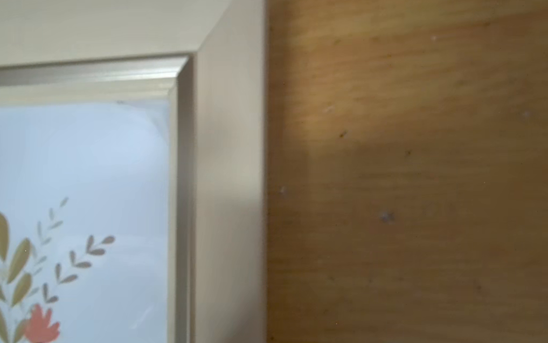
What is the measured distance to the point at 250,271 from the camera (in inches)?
3.23

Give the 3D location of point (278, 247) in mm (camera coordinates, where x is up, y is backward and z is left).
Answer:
(-20, -100, -1)

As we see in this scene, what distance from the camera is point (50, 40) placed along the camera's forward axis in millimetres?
91

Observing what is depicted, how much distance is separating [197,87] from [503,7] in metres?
0.078

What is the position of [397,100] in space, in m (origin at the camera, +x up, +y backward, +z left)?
(0.016, -0.106, -0.030)

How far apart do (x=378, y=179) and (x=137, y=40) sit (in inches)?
2.77

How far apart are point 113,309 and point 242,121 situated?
0.186 feet

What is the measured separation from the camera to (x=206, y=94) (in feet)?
0.290

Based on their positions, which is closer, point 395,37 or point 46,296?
point 46,296

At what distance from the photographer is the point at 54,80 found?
0.299ft

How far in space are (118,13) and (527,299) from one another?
0.121 meters

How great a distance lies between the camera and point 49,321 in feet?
0.281

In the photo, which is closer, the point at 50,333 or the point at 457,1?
the point at 50,333

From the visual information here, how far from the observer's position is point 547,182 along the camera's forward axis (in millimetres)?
105

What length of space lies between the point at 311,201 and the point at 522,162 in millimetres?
50

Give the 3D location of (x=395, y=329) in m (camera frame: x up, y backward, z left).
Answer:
(-0.039, -0.098, -0.030)

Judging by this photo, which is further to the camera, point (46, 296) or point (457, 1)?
point (457, 1)

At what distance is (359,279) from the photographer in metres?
0.099

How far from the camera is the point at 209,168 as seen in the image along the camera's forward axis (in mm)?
85

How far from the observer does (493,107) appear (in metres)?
0.107

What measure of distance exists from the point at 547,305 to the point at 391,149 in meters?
0.051
